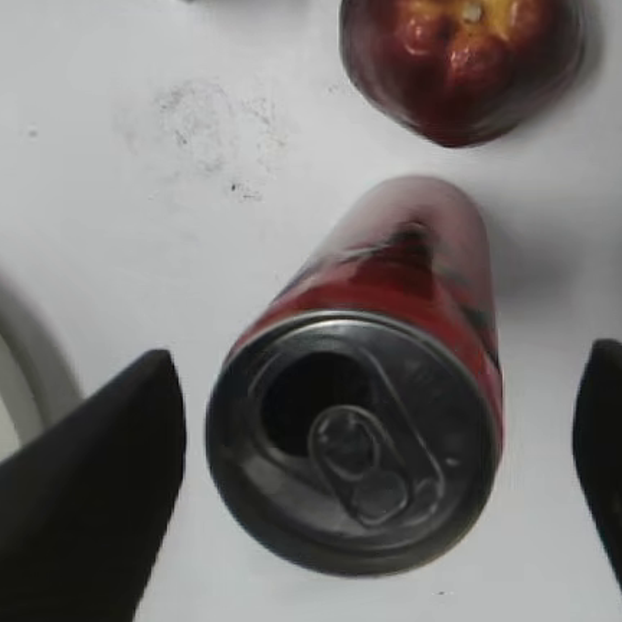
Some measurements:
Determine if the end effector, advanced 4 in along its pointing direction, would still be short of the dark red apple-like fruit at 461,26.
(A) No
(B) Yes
A
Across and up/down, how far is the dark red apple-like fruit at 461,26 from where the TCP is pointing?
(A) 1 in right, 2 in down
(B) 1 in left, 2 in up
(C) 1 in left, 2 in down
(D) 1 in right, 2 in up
D
